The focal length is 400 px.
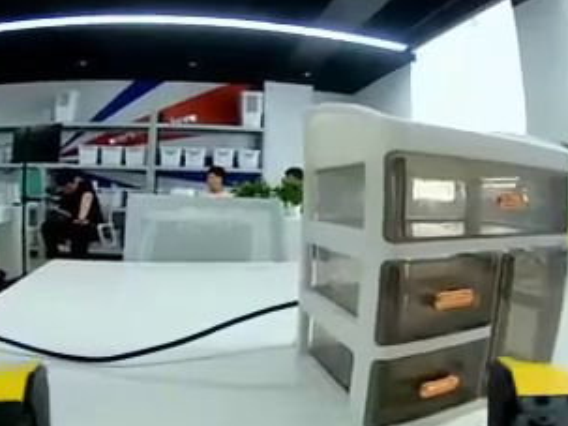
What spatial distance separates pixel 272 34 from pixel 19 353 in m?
4.248

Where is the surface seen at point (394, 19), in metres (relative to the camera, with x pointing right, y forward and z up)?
(1.121, 3.471, 1.891)

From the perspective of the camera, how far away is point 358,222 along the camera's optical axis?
0.975 ft

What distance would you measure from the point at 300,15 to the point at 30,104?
11.434 feet

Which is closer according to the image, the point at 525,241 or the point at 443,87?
the point at 525,241

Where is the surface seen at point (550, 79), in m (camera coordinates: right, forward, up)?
(1.890, 2.204, 0.910)

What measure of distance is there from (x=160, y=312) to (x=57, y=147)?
10.849 feet

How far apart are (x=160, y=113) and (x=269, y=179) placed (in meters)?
1.661

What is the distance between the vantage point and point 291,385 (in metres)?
0.346

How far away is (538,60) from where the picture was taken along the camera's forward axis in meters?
2.274

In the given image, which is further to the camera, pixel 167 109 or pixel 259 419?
pixel 167 109

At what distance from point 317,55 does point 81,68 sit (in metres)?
2.984

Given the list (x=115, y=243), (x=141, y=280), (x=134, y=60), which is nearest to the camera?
(x=141, y=280)

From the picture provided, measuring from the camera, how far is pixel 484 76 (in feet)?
9.542

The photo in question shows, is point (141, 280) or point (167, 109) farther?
point (167, 109)

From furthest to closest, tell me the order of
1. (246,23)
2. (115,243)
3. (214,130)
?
(214,130), (115,243), (246,23)

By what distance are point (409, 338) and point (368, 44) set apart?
4292 millimetres

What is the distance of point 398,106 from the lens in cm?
425.8

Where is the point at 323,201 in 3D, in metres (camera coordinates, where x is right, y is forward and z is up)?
(0.037, 0.367, 0.010)

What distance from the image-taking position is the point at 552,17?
2.064 meters

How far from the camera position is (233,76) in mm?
4978

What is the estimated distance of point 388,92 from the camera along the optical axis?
4.428 m

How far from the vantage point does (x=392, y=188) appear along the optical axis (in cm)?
25.2
